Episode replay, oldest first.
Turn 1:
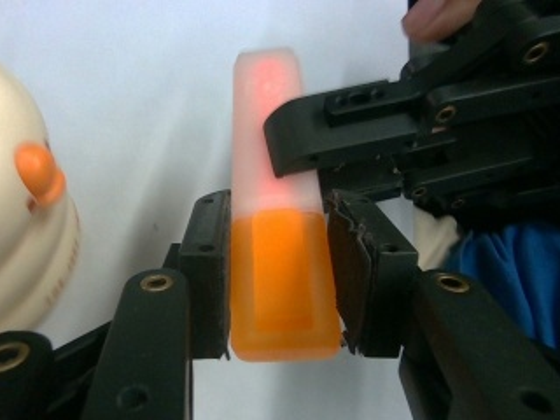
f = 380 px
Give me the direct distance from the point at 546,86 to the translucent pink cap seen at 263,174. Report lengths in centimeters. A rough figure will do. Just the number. 8
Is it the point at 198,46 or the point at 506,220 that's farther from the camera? point at 506,220
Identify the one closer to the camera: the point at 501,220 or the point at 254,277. point at 254,277
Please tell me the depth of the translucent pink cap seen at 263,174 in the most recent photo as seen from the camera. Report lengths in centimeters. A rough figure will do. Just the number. 10
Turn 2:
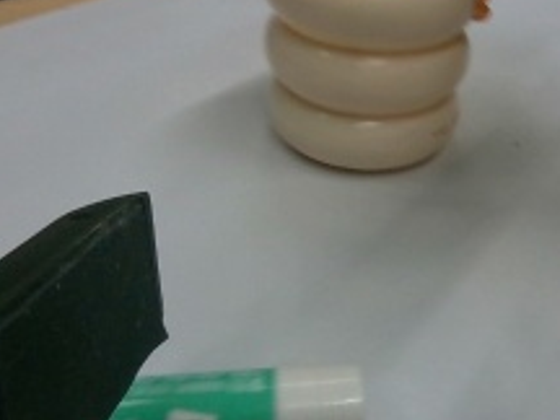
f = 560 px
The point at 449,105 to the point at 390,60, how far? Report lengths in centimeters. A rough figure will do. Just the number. 5
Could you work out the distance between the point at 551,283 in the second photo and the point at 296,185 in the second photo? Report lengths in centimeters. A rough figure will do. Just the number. 13
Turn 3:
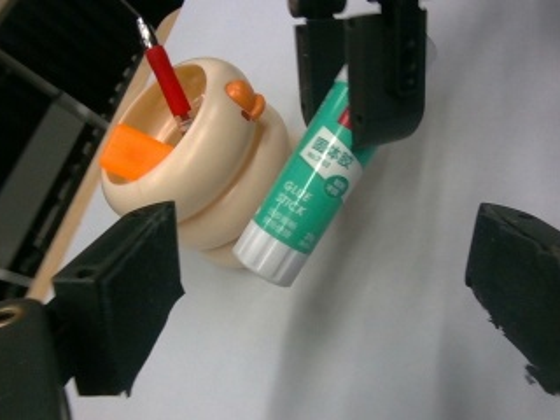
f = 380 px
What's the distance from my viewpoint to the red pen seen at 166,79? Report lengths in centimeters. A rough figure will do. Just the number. 21
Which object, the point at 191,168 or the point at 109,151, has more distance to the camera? point at 109,151
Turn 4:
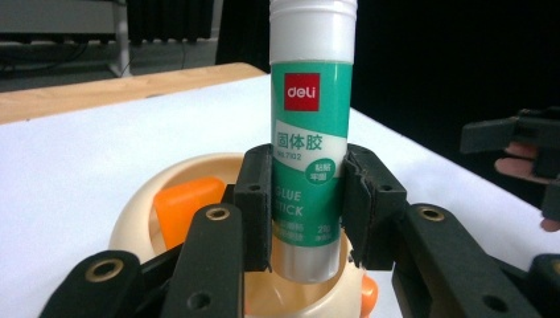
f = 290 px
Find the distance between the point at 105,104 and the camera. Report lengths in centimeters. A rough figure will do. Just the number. 36
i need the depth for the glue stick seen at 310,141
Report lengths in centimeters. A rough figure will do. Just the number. 9
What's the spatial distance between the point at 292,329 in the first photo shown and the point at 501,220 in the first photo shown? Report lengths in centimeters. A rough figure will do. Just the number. 33
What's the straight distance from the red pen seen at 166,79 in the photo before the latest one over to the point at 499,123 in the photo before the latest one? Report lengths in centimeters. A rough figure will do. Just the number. 18
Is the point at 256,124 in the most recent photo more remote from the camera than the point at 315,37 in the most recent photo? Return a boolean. true
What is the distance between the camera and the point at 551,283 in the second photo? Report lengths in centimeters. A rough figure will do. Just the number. 22
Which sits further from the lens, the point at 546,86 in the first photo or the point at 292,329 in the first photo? point at 546,86 in the first photo
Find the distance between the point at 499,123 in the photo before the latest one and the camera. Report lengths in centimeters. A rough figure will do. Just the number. 20
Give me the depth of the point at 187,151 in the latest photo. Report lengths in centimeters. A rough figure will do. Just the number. 29
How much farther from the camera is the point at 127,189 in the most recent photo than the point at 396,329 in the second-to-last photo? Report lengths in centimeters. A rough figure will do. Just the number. 5
